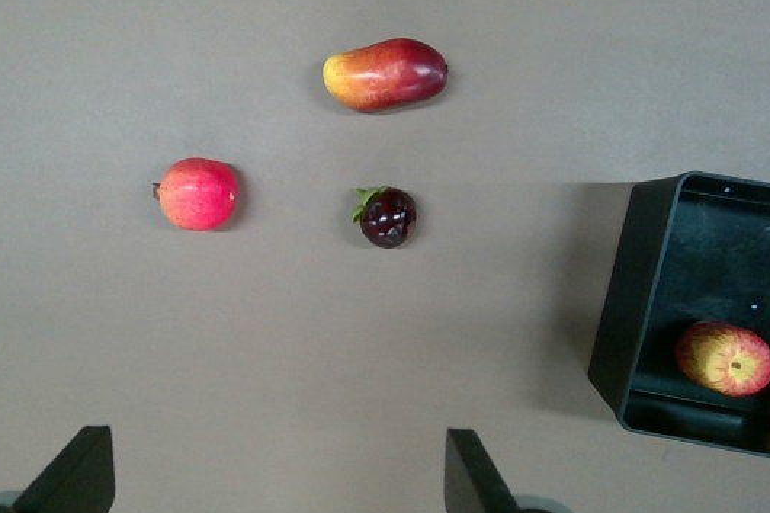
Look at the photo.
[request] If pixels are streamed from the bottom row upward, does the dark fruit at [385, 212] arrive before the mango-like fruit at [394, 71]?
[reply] yes
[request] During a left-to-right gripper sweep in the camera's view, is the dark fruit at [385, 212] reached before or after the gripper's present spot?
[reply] after
